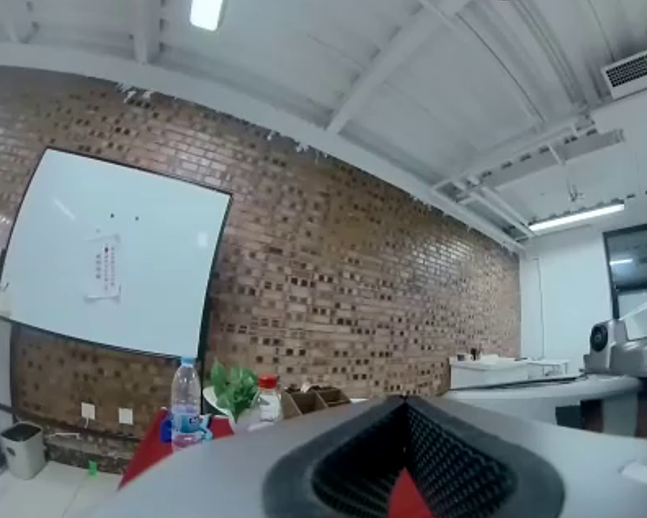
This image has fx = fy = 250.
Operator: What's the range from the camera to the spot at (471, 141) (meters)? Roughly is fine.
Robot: 2.0 meters
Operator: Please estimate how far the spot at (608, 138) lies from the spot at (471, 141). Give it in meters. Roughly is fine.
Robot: 1.3 meters
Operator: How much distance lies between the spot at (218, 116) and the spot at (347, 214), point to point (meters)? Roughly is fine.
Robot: 1.3 meters
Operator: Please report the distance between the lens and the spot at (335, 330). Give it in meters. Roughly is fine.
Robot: 1.8 meters
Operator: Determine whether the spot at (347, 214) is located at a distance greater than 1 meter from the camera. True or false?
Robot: True
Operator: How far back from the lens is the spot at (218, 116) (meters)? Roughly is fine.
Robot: 1.8 meters
